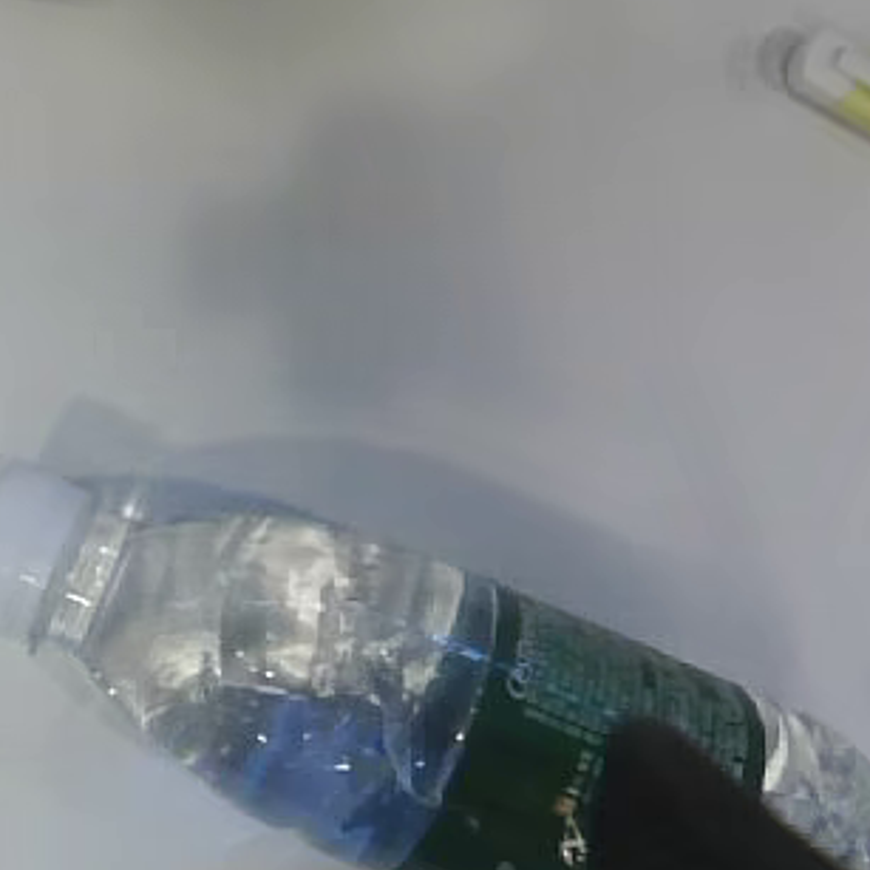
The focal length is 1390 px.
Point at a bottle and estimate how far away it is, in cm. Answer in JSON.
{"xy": [369, 695], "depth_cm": 24.9}
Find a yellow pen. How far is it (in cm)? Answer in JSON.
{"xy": [837, 75], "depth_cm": 31.8}
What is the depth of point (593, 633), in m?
0.265
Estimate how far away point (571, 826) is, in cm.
24.4
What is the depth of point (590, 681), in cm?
25.2
